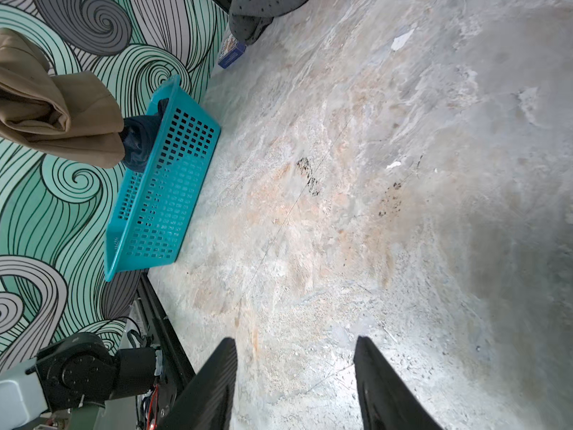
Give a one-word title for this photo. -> Laundry
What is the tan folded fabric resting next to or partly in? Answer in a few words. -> the teal plastic basket
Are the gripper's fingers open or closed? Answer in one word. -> Open
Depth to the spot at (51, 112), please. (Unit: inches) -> 11.6
